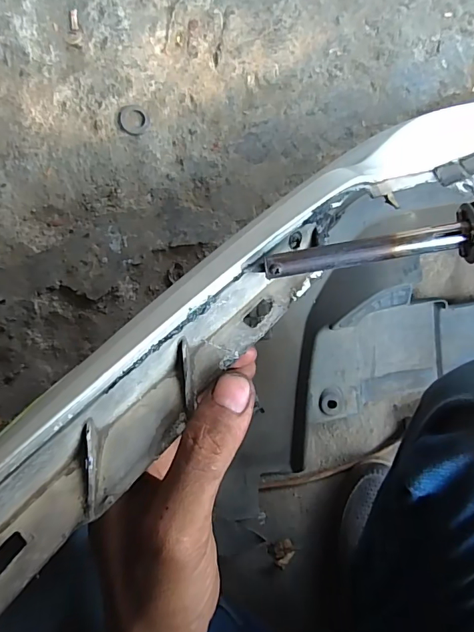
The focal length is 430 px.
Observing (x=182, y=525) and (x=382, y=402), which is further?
(x=382, y=402)

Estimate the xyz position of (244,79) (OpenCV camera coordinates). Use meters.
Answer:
(0.011, -0.359, 0.649)

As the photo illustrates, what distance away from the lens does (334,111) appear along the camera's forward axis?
0.645 meters

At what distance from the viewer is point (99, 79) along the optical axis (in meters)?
0.643

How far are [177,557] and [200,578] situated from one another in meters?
0.018

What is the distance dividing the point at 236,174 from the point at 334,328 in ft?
0.882

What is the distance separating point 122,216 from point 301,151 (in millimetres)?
285

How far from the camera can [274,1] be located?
659 millimetres

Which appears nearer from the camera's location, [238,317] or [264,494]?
[238,317]

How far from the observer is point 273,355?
25.02 inches

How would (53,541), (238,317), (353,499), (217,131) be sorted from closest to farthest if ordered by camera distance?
(53,541) < (238,317) < (353,499) < (217,131)

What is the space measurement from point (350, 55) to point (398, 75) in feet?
0.260

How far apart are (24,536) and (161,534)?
0.166 feet

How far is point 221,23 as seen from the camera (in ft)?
2.159

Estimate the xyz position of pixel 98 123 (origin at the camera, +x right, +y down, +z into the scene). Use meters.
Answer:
(-0.210, -0.292, 0.646)

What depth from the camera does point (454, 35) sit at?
65.9cm

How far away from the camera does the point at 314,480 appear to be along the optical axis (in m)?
0.629

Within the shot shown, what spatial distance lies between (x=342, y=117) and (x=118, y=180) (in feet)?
1.154

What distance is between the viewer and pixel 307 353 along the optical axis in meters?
0.621

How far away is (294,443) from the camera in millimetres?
628

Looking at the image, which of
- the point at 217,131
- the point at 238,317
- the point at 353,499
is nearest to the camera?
the point at 238,317

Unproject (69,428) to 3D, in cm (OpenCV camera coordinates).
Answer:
(-6.5, 4.4, 16.6)

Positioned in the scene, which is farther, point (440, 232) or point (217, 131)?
point (217, 131)
